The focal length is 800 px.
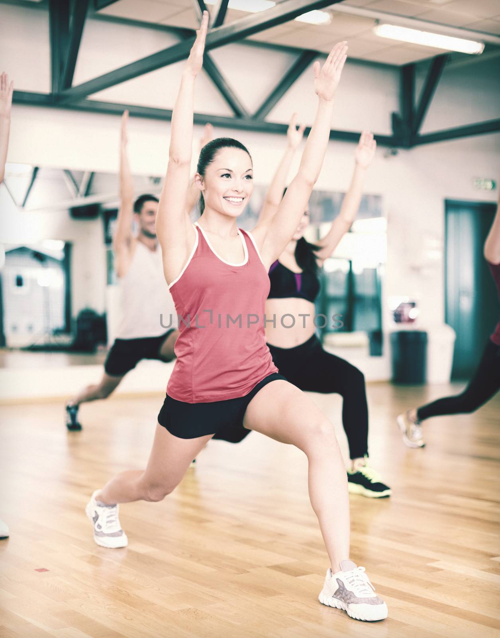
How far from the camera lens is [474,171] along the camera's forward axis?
10.7 meters

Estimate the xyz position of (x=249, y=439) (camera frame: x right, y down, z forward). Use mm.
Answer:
(-6, 850, 5684)

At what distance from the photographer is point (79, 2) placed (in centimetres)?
658

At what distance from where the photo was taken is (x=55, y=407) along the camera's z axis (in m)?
7.59

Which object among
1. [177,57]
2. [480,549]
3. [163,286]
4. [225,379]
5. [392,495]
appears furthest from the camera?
[177,57]

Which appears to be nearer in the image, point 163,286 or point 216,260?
point 216,260

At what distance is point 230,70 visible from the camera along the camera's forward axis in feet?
28.2

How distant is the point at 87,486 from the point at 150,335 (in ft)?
4.23

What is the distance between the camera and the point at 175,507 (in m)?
3.63

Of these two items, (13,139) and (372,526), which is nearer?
(372,526)

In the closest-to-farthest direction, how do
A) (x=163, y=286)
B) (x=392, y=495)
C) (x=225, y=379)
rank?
(x=225, y=379)
(x=392, y=495)
(x=163, y=286)

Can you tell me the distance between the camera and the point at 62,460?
4785mm

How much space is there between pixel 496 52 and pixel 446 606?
8.12 metres

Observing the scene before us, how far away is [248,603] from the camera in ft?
7.78

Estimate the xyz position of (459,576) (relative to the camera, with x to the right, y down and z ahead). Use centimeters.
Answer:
(68, 84, 262)

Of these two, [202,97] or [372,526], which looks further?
[202,97]

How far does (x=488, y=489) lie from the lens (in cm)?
399

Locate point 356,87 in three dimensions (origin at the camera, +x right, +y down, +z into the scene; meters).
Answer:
(1.26, -2.74, 9.50)

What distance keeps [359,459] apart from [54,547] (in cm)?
157

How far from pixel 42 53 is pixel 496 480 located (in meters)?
5.69

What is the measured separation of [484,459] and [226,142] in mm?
3120

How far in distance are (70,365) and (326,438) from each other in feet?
20.3

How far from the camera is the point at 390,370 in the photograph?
32.9ft
